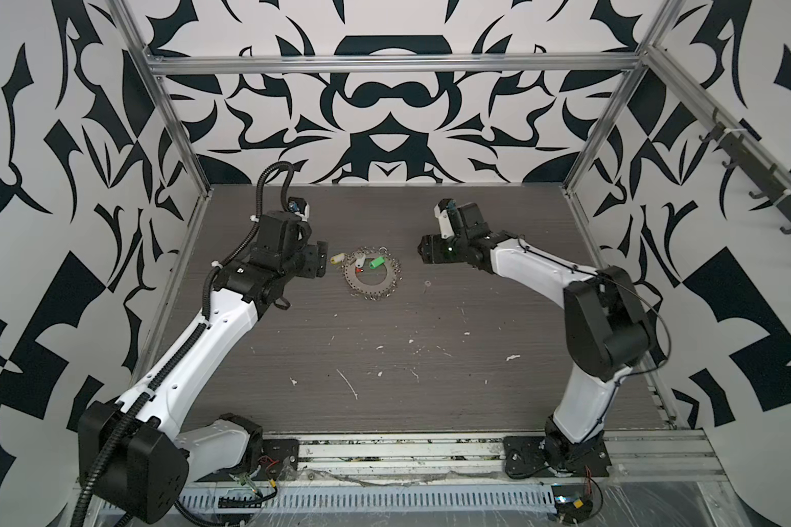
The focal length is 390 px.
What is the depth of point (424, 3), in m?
0.857
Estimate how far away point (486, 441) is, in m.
0.786
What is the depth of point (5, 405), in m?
0.591
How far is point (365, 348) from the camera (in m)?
0.905
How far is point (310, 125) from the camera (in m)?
1.099
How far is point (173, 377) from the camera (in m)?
0.435
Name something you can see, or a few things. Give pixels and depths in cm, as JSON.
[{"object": "small green circuit board", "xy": [573, 501], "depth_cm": 71.9}]
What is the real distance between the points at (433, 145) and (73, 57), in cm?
86.9
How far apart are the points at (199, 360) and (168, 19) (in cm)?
79.3
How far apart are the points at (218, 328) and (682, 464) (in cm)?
91.2
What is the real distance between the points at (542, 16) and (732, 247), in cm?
61.6
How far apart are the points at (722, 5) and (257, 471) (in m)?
1.272
